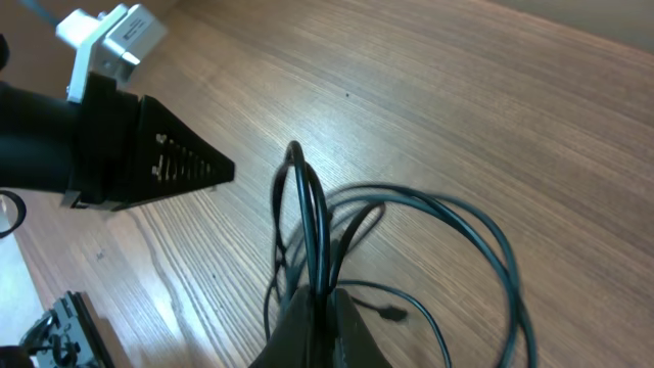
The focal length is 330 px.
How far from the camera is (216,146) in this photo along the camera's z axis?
20.71 inches

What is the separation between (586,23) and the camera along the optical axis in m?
0.433

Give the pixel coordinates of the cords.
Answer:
(306, 204)

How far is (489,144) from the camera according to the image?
1.338ft

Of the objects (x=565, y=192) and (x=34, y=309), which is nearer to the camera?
(x=565, y=192)

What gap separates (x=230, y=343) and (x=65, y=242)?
13.77 inches

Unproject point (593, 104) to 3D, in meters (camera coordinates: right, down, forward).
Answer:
(0.323, -0.094, 0.393)

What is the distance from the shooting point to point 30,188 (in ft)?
0.599

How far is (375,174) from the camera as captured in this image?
43.3cm

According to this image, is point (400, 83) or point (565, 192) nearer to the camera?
point (565, 192)

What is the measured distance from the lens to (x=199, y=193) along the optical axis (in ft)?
1.632

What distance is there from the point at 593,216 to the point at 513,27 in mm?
286

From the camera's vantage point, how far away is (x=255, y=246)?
43.7cm

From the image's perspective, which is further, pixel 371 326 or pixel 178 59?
pixel 178 59

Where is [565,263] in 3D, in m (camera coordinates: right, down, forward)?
(0.247, 0.082, 0.335)

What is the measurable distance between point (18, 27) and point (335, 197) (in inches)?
24.99

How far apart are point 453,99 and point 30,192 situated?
746mm

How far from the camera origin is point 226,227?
0.461 metres
